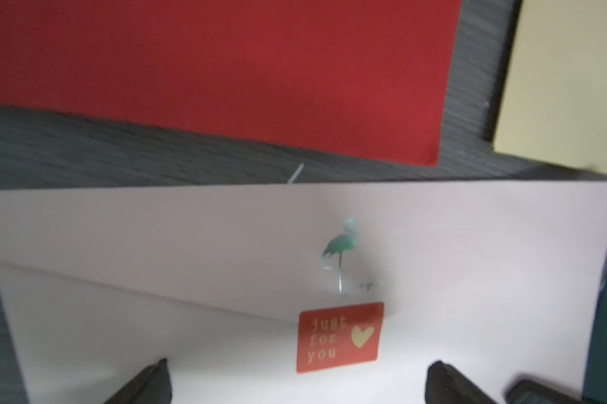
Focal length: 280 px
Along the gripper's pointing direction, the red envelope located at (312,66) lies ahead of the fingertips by 3 centimeters.
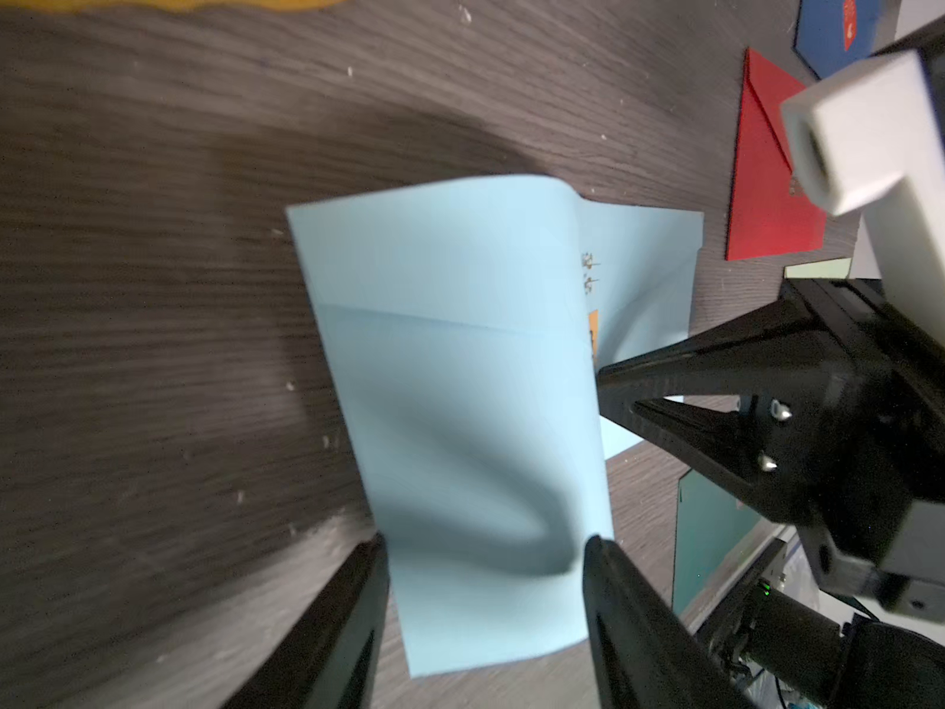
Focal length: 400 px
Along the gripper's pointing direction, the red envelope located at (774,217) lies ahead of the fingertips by 22 centimeters.
